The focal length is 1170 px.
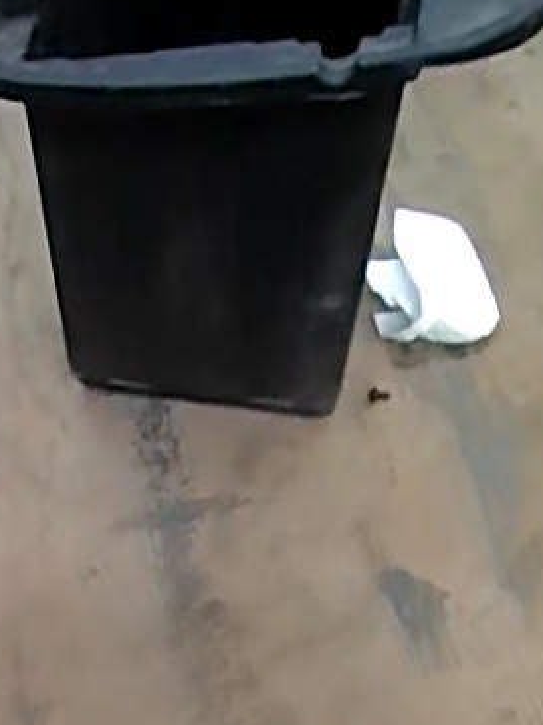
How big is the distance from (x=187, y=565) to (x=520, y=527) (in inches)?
8.76

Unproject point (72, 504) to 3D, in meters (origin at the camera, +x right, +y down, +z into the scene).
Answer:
(-0.136, 0.097, 0.788)

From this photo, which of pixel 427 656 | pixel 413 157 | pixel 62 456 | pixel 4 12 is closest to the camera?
pixel 4 12

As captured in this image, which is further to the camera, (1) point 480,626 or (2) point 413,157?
(2) point 413,157

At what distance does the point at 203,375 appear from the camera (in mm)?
794

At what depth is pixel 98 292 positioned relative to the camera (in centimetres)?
72.8

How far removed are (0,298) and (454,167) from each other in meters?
0.379

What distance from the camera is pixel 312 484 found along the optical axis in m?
0.794

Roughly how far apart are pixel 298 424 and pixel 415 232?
7.51 inches

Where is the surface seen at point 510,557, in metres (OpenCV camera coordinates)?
(0.156, 0.128, 0.768)

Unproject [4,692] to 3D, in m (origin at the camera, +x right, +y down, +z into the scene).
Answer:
(-0.165, 0.204, 0.706)

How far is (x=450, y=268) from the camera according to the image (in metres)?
0.890

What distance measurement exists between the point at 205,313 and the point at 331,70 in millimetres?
227

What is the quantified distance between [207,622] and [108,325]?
0.659 feet

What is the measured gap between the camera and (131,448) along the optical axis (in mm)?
817

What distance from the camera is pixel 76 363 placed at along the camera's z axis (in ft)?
2.617

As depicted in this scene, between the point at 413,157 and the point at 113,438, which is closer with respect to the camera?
the point at 113,438

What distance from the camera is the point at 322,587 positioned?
29.57 inches

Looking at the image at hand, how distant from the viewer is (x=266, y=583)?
0.753 meters

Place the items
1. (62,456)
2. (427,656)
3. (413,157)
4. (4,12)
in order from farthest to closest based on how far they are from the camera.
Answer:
(413,157) → (62,456) → (427,656) → (4,12)

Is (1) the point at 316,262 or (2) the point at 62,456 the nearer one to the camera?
(1) the point at 316,262

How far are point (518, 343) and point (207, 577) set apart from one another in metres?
0.296

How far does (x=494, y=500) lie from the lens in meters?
0.793
